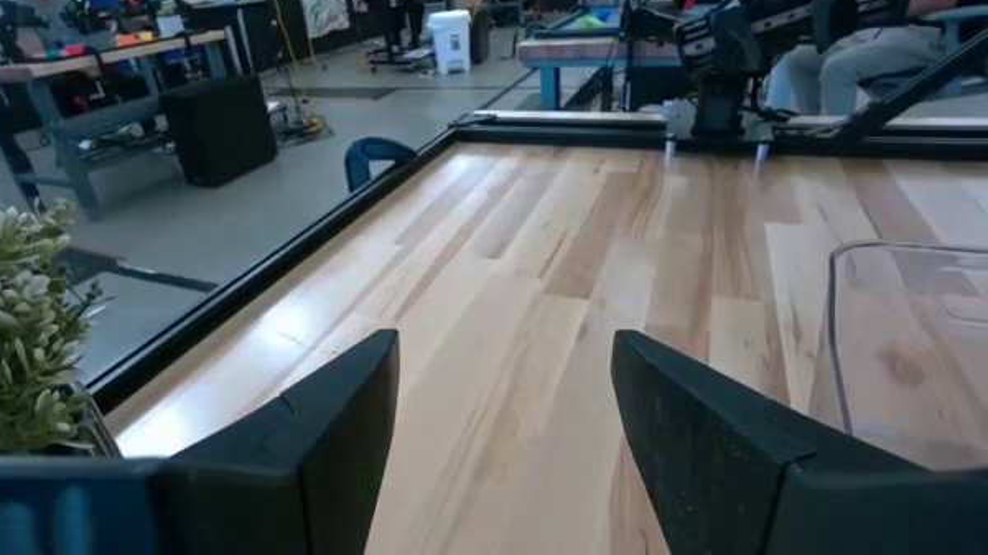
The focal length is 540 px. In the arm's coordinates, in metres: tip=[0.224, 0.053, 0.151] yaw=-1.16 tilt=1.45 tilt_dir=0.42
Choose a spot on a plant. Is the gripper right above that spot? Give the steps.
Plant: at (12, 315)
Going straight down, the gripper lands: below the image
Gap right in the image ≈ -0.134 m
Gap up in the image ≈ 0.032 m
Image right, in the arm's axes = (cos(yaw), sin(yaw)) = (cos(-1.16), sin(-1.16)) = (0.399, -0.917)
Image up, in the arm's axes = (-sin(yaw), cos(yaw)) = (0.917, 0.399)
Move = gap right · image right + gap up · image up = -0.134 · (0.399, -0.917) + 0.032 · (0.917, 0.399) = (-0.024, 0.136) m
New position = tip + move = (0.224, 0.053) + (-0.024, 0.136) = (0.200, 0.189) m
Length of the move = √((-0.024)² + 0.136²) = 0.138 m
Lined up (within 0.02 m)? 0.138 ≥ 0.02, so no
